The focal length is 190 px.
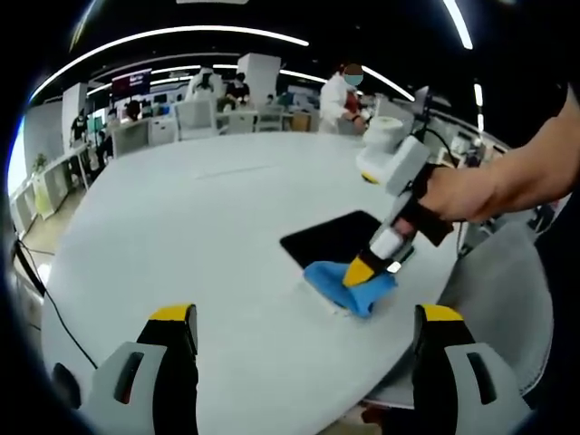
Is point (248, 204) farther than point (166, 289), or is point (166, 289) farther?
point (248, 204)

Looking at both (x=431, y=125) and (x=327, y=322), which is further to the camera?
(x=431, y=125)

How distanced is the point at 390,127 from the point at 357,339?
239 mm

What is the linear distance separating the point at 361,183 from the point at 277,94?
4.54 m

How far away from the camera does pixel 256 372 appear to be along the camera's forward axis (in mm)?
149

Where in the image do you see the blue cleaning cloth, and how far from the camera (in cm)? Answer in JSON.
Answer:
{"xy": [349, 286], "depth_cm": 22.7}

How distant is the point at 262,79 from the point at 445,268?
4.91 meters

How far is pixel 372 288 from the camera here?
0.677ft

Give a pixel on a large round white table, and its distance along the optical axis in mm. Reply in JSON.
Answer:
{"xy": [181, 236], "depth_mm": 296}

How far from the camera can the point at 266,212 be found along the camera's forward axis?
391 mm

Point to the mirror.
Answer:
(335, 236)

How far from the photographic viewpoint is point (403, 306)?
0.23m

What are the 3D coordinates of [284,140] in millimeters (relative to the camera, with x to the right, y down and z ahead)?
(-85, -443, 1001)

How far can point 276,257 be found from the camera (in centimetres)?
29.2

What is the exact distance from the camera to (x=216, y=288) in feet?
0.75

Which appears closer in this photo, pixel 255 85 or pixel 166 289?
pixel 166 289

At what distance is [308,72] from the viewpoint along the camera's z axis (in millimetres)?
3914

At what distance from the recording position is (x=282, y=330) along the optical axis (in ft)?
0.64

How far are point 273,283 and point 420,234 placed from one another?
1.194 feet

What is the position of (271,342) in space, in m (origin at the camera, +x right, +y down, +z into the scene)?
(-0.031, 0.135, 0.182)
